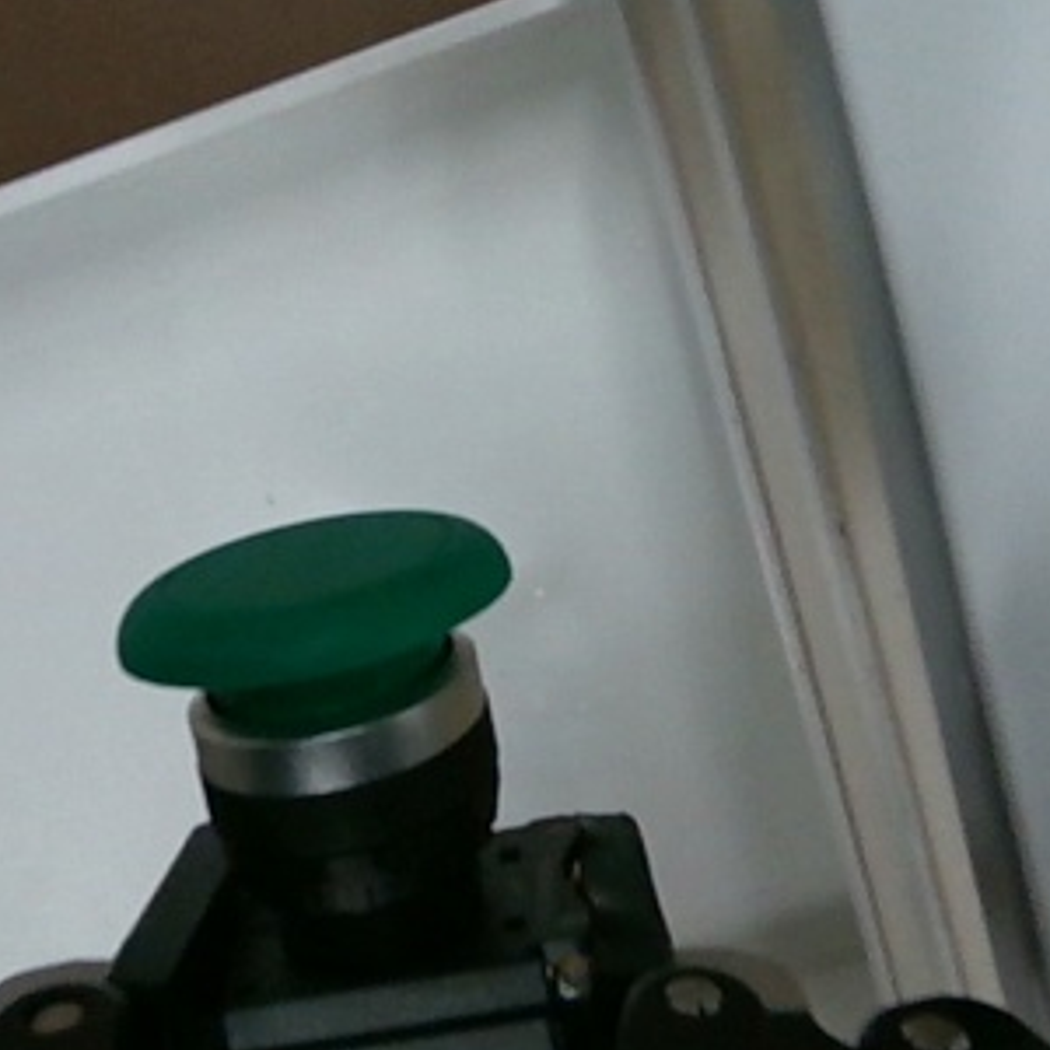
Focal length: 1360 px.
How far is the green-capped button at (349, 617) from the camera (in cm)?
12.7
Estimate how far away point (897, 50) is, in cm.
11.4
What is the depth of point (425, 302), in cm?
31.3
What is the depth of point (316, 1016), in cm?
11.8
